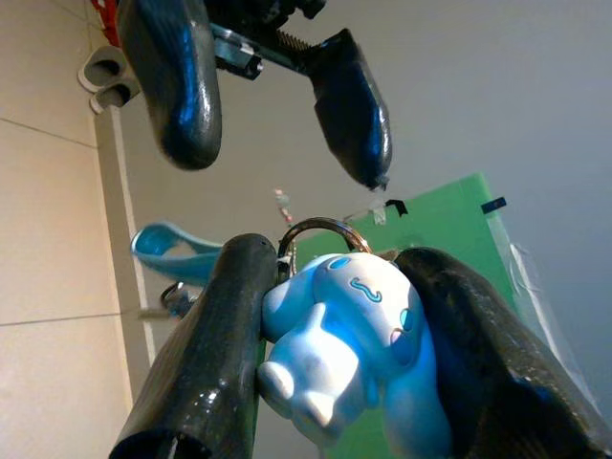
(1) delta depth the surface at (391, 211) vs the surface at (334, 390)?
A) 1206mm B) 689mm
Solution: B) 689mm
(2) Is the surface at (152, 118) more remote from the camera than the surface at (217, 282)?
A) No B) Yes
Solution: B) Yes
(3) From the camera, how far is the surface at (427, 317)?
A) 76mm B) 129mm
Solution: A) 76mm
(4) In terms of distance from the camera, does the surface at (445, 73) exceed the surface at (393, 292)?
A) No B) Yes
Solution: B) Yes
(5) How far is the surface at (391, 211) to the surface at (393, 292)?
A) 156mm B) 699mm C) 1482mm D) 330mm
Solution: B) 699mm
